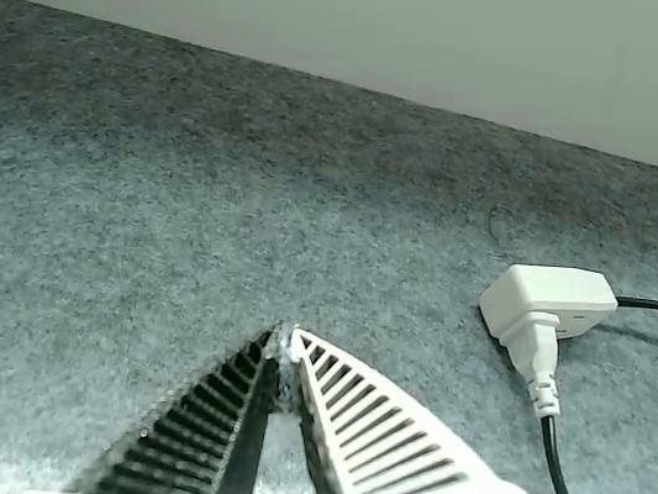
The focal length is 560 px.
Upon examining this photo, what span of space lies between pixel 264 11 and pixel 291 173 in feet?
0.314

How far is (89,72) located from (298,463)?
205mm

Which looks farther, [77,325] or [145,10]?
[145,10]

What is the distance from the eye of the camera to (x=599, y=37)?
30.9 cm

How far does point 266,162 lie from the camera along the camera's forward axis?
26.2 cm

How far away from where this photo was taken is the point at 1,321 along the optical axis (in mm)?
175

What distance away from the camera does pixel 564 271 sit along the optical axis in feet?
0.748

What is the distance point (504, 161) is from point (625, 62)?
0.086 m

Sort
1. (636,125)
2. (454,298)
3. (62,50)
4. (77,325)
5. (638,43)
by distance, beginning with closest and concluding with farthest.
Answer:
(77,325) < (454,298) < (62,50) < (638,43) < (636,125)

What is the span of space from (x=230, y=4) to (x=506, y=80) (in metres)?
0.160

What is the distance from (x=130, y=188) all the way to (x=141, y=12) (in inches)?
4.76

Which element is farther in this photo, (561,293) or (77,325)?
(561,293)

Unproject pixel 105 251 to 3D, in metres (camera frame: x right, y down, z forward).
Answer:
(-0.082, 0.002, 0.204)

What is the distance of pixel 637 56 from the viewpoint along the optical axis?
12.46 inches

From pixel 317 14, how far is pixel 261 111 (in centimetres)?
6.2

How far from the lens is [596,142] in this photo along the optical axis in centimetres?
35.9

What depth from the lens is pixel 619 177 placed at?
347 millimetres

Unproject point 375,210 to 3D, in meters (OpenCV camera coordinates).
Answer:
(0.022, -0.017, 0.263)

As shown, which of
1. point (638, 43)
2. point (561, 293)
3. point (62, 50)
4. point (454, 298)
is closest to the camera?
point (561, 293)

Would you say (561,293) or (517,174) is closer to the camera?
(561,293)

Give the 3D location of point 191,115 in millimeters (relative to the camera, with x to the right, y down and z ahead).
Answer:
(-66, -63, 268)

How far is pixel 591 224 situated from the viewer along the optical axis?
307mm

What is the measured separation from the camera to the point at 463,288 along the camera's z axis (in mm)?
247
